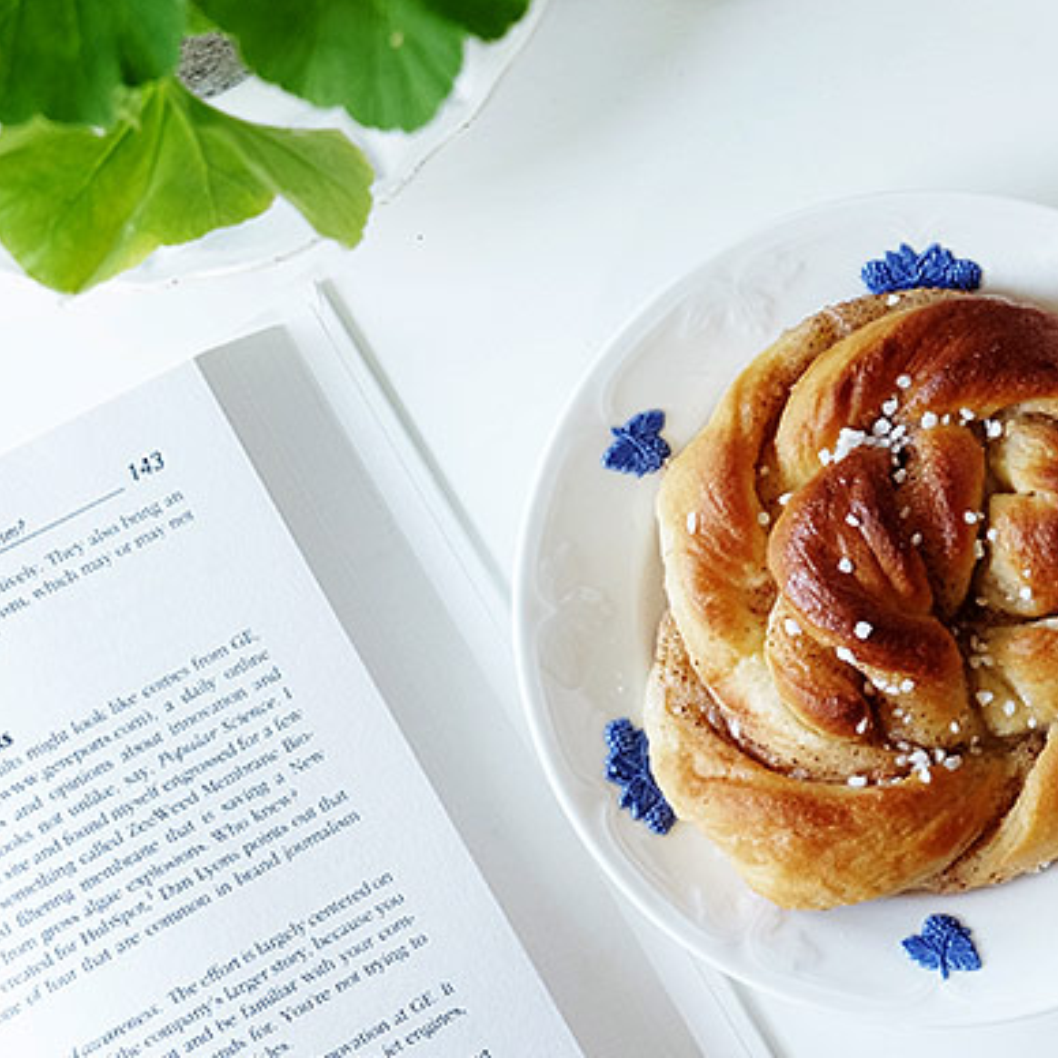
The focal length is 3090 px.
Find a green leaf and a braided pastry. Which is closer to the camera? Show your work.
Green leaf: at (154, 184), depth ~ 48.4 cm
Braided pastry: at (931, 603), depth ~ 59.2 cm
Comparison: 48.4 < 59.2
Answer: green leaf
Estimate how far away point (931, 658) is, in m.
0.582
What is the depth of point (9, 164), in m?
0.479
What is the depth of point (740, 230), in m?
0.646
